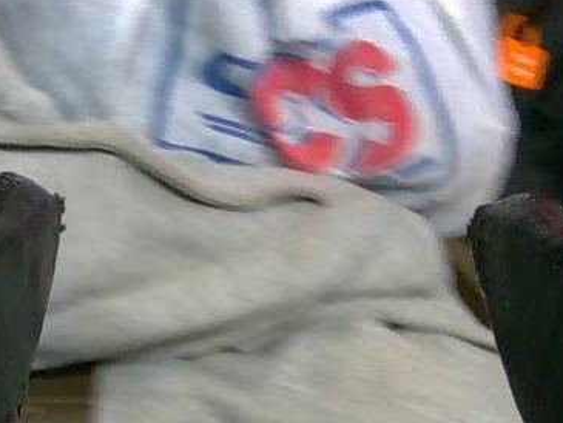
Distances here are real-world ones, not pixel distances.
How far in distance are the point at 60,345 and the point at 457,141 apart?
231mm

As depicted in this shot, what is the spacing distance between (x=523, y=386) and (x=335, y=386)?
0.12m

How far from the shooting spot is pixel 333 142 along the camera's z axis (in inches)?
11.21

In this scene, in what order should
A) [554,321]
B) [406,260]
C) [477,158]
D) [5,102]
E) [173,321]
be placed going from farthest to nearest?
[477,158]
[406,260]
[5,102]
[173,321]
[554,321]

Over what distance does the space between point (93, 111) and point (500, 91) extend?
0.784 feet

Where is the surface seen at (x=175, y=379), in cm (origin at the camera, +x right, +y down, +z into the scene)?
(-3.5, 5.4, 20.1)

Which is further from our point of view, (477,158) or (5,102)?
(477,158)

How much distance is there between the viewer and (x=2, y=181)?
0.09m

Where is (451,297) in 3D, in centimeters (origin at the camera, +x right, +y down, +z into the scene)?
(7.6, 3.9, 29.5)

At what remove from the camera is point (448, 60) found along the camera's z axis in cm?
33.5

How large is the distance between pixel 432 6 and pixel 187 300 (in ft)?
0.75

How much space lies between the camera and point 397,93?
11.81 inches

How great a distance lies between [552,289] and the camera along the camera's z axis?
83 mm

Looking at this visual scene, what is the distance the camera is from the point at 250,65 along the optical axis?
271mm

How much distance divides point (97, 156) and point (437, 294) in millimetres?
172

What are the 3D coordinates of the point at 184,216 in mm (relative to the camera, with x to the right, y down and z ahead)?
(-31, 2, 194)

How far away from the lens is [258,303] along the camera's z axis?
208mm

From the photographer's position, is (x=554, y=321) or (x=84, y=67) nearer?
(x=554, y=321)

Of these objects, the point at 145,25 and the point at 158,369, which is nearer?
the point at 158,369

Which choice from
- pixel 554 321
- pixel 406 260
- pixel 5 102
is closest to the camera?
pixel 554 321

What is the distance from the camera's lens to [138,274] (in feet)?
0.59

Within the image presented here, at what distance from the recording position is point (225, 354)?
0.689ft

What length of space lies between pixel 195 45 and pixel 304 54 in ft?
0.16
